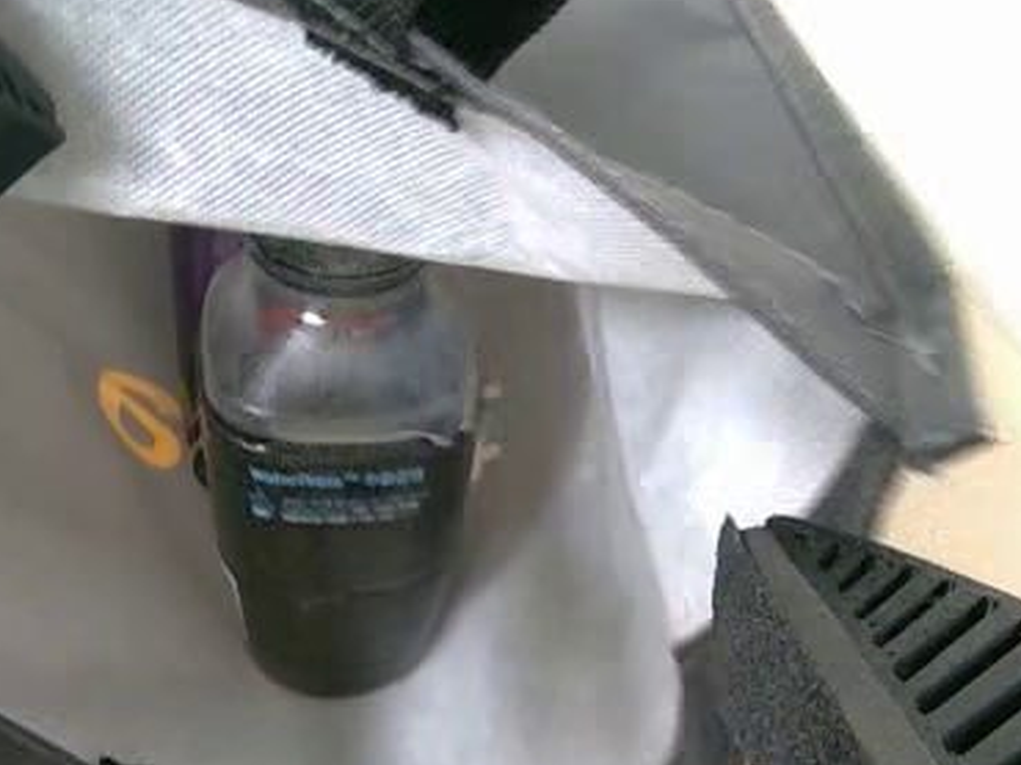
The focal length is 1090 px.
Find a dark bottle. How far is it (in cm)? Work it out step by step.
Location: (338, 368)
Endpoints: (208, 466), (470, 466)
Apparent size = 470 - 208 = 262 px
Actual size ≈ 6.3 cm
Distance = focal length * actual size / apparent size = 1090 * 6.3 / 262 = 26.2 cm
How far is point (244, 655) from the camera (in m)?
0.326
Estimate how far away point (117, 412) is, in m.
0.344
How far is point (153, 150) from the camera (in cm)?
17.8
